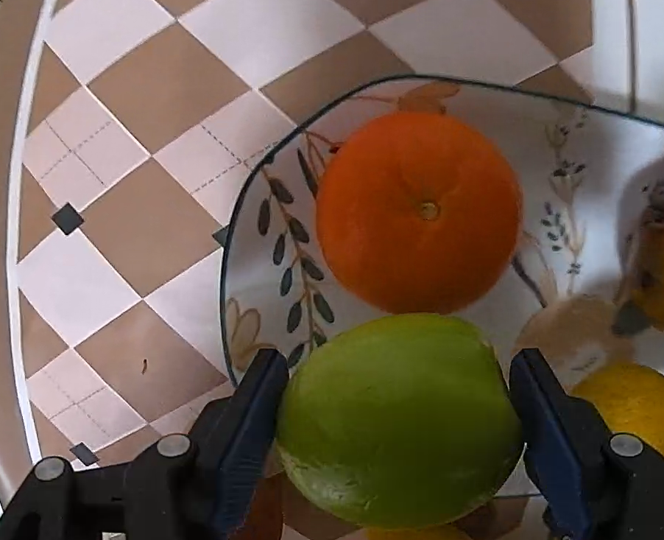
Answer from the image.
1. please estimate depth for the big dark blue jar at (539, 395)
Big dark blue jar not found
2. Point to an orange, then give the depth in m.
(419, 211), 0.117 m
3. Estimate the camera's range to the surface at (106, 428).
0.197 m
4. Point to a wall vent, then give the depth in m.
Not in frame
